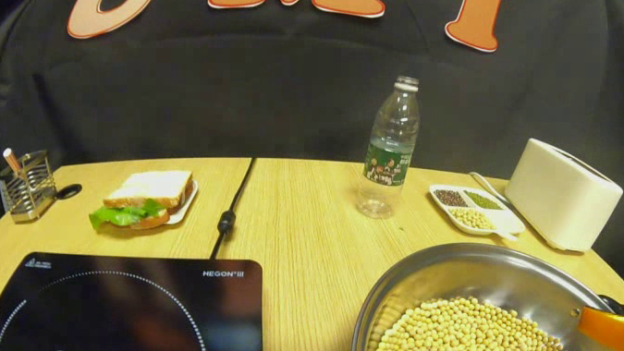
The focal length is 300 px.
spatial distance the steel pot seen at (496, 270) to the black induction cooktop seen at (117, 334) (centimeters) ... 33.6
the steel pot seen at (496, 270) depth from viewpoint (centimeters) ... 23.4
depth reading for the surface at (589, 293) (centimeters) ... 17.0
